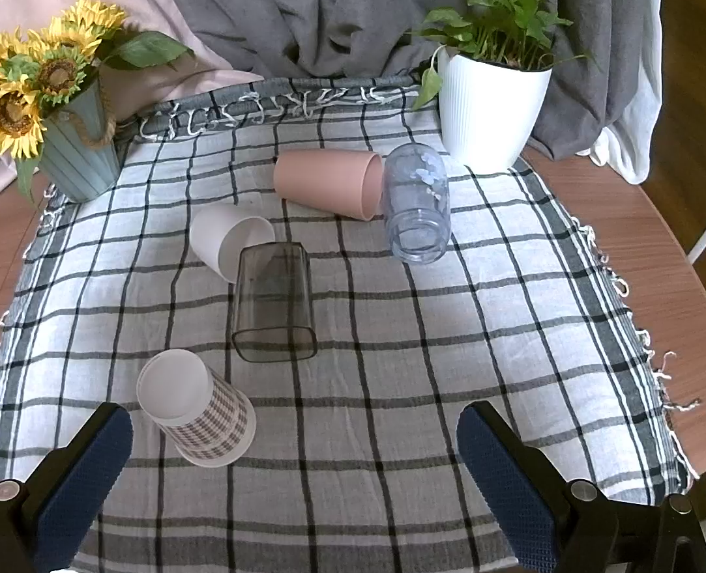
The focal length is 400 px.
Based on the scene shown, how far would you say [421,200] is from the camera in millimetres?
370

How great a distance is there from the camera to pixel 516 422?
304 millimetres

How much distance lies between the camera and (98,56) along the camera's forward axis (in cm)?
38.3

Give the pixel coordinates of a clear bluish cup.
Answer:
(416, 205)

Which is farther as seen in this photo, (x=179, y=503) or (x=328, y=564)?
(x=179, y=503)

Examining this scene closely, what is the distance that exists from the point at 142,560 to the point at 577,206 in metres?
0.606

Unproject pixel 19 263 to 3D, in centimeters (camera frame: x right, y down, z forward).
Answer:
(-46.2, -3.5, 41.9)

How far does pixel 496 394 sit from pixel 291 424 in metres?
0.174

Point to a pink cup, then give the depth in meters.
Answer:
[331,183], 0.396 meters

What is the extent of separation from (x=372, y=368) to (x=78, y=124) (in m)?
0.444

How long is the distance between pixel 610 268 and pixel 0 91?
68.6cm

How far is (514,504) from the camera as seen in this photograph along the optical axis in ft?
0.245

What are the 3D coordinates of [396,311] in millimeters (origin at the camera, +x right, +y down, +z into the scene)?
(41, 23, 370)

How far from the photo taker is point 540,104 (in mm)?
410

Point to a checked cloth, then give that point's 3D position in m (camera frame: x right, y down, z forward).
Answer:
(354, 430), at (0.003, 0.114, 0.305)

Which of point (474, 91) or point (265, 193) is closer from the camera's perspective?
point (474, 91)

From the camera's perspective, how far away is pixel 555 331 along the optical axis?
35.3 cm

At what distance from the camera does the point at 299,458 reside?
290 millimetres

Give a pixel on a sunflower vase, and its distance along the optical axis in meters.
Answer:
(73, 150), 0.401 meters

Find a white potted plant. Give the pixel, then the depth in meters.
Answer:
(491, 104), 0.402 meters

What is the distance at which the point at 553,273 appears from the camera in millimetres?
392

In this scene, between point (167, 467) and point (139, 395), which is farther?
point (167, 467)

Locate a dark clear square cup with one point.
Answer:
(274, 303)
